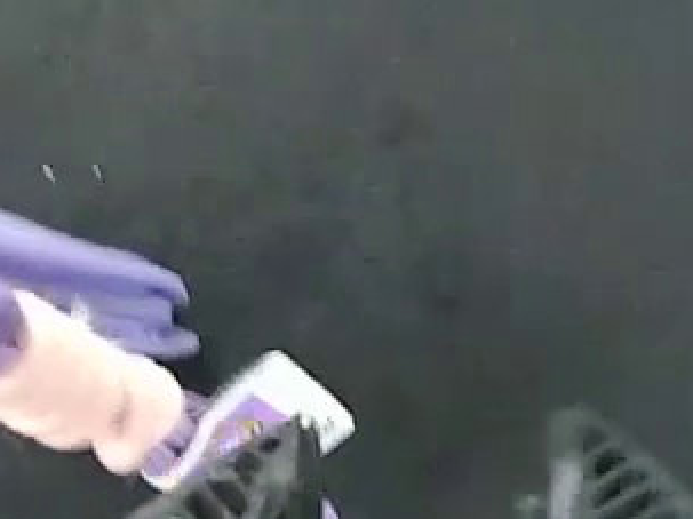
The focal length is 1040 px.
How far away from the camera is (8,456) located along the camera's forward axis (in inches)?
10.55

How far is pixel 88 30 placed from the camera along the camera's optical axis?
0.304 m

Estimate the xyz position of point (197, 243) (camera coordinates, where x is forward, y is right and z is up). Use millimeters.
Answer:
(285, -41, 4)

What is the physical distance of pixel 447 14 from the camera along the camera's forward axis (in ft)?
0.999

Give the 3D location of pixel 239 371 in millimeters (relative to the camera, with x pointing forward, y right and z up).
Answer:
(274, -28, -30)

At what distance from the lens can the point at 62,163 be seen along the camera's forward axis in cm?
29.2

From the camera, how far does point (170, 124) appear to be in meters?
0.295

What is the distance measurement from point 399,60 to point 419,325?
0.079 m

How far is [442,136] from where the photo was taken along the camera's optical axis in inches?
11.55

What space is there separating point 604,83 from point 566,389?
0.296 feet

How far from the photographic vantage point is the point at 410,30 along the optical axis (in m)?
0.303

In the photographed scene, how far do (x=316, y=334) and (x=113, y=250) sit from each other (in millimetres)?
60

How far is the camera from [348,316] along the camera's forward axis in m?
0.279

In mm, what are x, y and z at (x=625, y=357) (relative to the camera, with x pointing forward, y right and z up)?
(275, 75, -26)

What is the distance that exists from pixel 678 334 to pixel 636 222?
0.109 ft

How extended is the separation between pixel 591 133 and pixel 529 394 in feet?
0.254

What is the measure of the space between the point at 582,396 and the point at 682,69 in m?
0.101

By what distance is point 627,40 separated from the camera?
30.1cm
